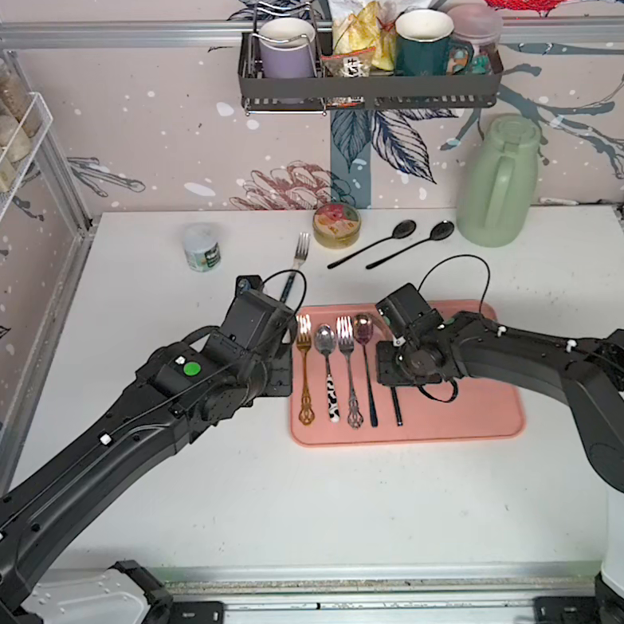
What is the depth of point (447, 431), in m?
0.92
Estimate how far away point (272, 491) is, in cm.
86.6
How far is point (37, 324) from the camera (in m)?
1.12
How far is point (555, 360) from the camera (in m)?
0.57
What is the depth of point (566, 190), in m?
1.25
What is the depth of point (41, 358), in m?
1.08
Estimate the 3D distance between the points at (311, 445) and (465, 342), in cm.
34.8
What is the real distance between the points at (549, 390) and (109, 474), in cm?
42.2
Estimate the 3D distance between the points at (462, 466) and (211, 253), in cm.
58.6
